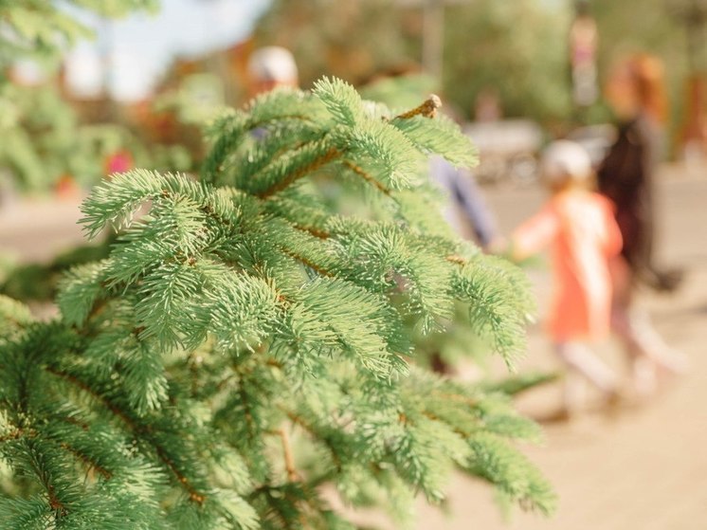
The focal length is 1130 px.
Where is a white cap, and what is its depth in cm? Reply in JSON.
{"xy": [273, 64], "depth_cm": 417.4}
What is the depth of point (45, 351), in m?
2.759
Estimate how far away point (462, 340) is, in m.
3.554
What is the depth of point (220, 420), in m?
2.794
